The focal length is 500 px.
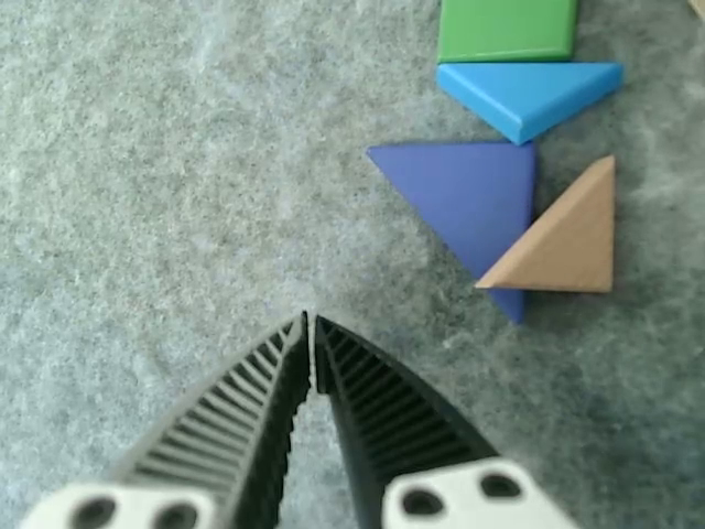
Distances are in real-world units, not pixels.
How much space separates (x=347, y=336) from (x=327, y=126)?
0.205ft

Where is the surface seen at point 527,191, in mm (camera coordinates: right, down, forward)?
(46, -16, 123)

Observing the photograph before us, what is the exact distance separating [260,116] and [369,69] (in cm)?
3.4

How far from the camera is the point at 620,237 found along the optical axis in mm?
123

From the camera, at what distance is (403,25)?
0.140 meters

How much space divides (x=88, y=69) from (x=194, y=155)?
0.164 ft

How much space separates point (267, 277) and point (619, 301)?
0.301 feet

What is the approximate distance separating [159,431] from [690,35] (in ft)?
0.490

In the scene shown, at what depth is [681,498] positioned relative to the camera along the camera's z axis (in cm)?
11.6

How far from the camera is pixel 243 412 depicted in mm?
93

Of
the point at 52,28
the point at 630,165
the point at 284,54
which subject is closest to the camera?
the point at 630,165

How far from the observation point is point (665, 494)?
0.384 feet

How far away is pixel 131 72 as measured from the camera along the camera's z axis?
0.528 feet

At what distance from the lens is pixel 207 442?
87 millimetres

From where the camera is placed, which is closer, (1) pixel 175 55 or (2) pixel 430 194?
(2) pixel 430 194

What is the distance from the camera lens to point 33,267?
0.165m

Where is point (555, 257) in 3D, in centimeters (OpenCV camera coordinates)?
(4.9, 0.0, 11.4)

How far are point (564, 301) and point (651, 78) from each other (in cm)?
5.9

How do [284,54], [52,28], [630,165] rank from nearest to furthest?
[630,165] < [284,54] < [52,28]

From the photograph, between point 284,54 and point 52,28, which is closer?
point 284,54

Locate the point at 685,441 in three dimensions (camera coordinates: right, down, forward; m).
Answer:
(0.081, 0.043, 0.117)

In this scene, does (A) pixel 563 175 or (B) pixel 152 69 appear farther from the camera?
(B) pixel 152 69

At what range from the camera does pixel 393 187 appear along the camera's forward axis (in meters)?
0.137
